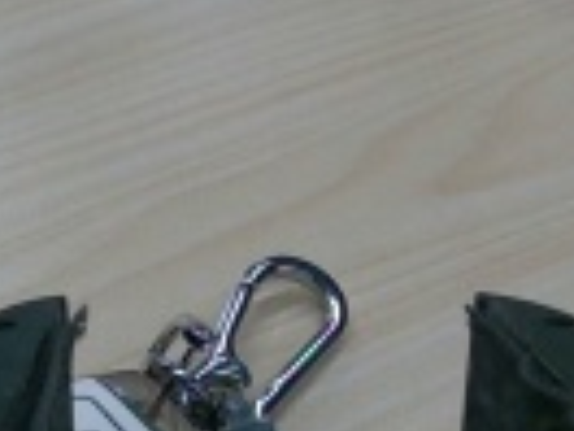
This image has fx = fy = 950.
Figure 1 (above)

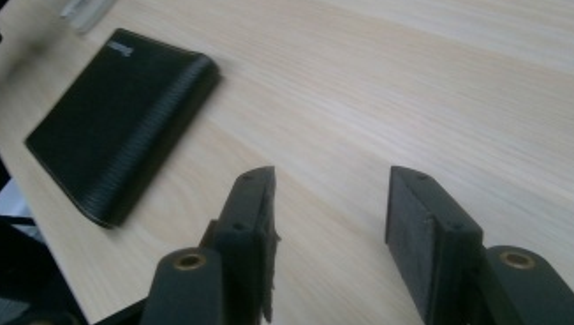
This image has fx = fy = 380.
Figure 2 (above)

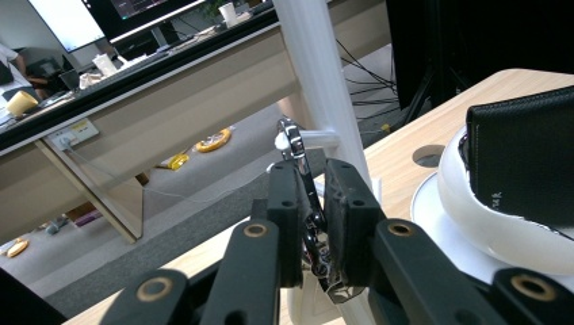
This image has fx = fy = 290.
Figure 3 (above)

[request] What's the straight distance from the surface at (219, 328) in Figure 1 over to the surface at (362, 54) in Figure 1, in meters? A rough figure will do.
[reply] Close to 0.12 metres.
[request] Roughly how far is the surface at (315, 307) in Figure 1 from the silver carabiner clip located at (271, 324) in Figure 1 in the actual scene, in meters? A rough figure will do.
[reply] 0.01 metres or so.
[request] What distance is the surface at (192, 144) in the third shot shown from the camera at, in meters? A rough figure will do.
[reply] Roughly 1.50 metres from the viewpoint.
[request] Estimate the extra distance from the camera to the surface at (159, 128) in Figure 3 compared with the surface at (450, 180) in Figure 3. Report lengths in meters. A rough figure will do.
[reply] The surface at (159, 128) in Figure 3 is 1.17 metres farther back.
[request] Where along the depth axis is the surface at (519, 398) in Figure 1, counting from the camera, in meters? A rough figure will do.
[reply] It's roughly 0.09 metres from the lens.
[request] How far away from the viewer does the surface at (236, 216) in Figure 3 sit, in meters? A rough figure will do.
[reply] It's 1.45 metres away.
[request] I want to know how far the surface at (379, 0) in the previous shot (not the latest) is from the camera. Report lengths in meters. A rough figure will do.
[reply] 0.18 metres, roughly.
